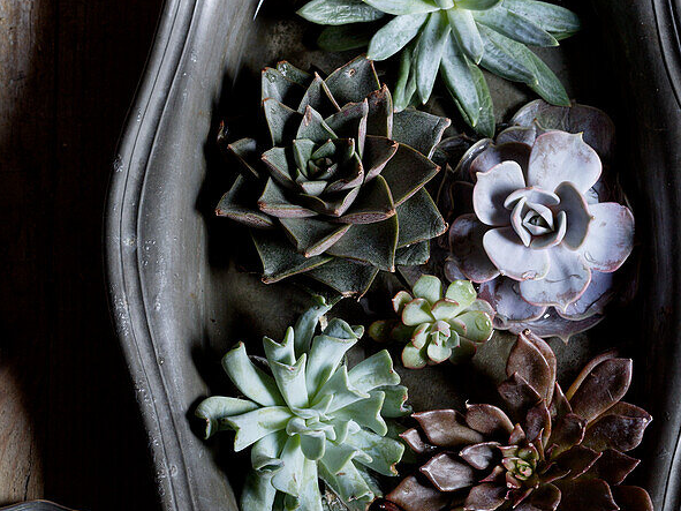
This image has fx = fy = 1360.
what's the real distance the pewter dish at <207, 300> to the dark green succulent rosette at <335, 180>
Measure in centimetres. The distance is about 8.7 centimetres.
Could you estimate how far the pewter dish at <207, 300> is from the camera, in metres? About 0.622 metres.
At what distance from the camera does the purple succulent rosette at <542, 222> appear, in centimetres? 60.7 centimetres, roughly.
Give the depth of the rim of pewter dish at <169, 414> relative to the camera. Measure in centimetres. The depth is 57.9 centimetres.
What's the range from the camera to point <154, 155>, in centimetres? The camera is 58.3 centimetres from point <154, 155>.
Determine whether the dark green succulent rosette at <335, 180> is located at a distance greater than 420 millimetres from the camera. yes
